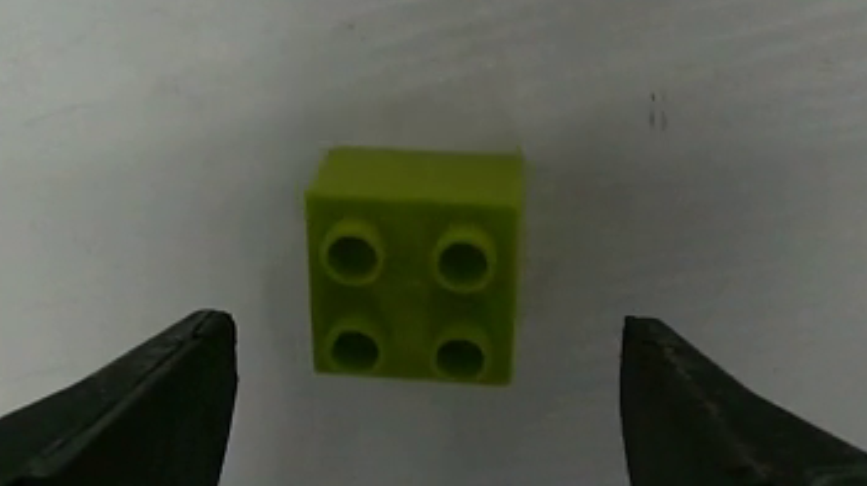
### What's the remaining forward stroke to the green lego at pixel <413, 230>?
0.007 m or so.

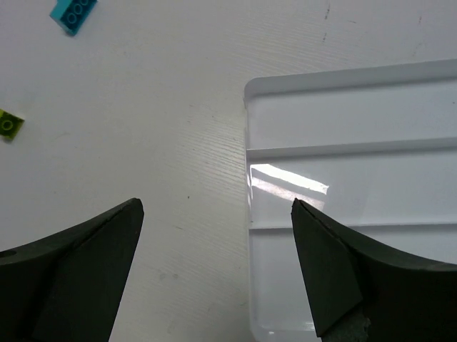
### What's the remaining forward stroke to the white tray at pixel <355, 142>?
0.134 m or so.

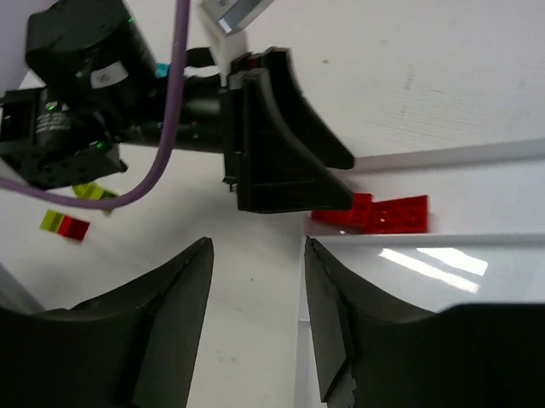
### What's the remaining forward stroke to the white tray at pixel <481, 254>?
0.074 m or so.

